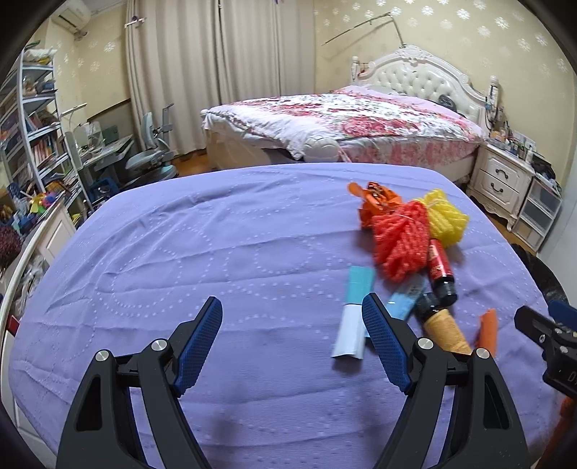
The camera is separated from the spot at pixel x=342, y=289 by 0.18 m.
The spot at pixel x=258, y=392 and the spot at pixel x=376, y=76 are 3.00 m apart.
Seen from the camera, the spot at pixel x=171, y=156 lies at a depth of 1.90 m.
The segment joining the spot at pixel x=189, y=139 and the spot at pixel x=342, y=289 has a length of 2.87 m.
